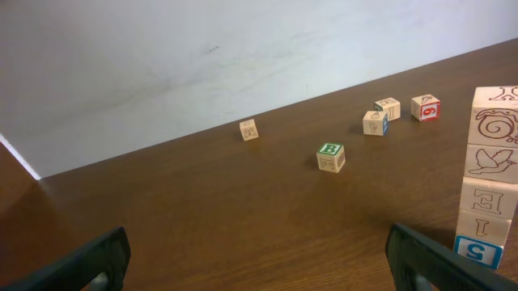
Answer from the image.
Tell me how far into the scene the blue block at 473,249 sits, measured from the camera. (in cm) 22.1
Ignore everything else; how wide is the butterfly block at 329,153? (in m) 0.039
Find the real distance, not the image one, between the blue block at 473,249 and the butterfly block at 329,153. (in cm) 18.8
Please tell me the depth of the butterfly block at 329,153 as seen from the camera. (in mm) 371
